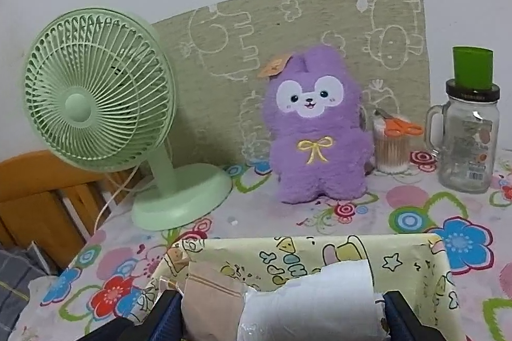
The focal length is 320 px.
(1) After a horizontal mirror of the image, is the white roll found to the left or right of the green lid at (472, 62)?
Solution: right
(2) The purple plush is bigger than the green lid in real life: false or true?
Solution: true
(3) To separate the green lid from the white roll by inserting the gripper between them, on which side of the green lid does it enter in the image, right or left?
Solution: left
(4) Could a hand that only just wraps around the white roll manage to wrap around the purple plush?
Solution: no
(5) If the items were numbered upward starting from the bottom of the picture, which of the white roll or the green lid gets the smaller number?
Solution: the white roll
